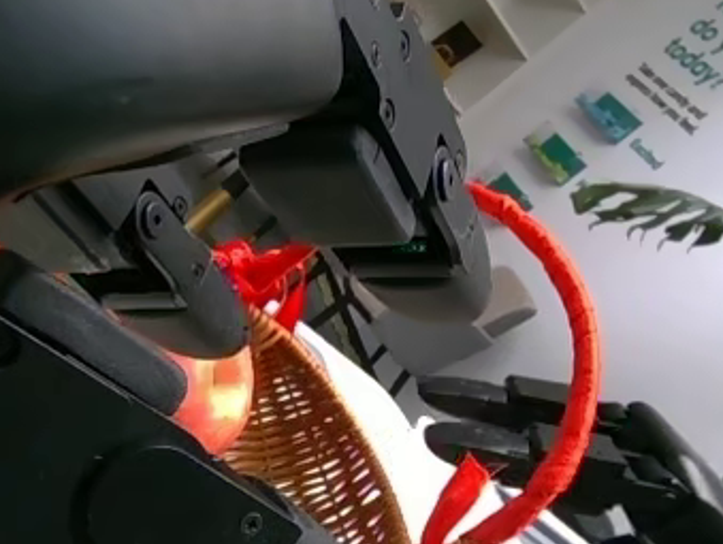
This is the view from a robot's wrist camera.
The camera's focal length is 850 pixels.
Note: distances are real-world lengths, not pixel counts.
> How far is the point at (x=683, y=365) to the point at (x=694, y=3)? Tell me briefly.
About 5.7 feet apart.
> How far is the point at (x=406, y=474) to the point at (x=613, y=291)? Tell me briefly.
About 8.9 feet apart.
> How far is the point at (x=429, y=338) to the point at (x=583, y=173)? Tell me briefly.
About 4.1 feet apart.
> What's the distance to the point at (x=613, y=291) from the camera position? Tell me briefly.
Close to 10.8 feet.
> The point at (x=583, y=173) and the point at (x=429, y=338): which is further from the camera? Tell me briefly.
the point at (x=583, y=173)
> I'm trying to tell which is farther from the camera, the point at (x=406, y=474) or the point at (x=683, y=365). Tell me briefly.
That would be the point at (x=683, y=365).
